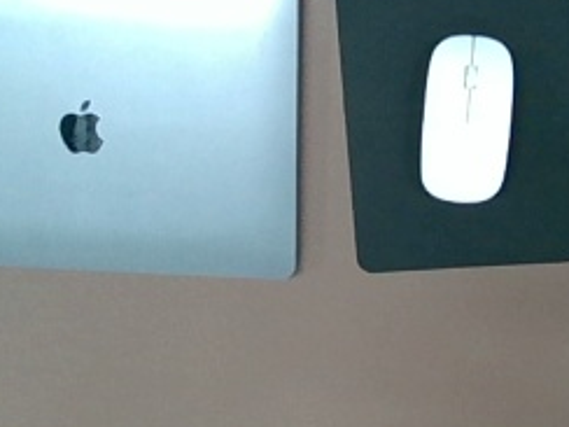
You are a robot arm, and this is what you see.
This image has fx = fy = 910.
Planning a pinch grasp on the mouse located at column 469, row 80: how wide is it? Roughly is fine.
Around 0.06 m.

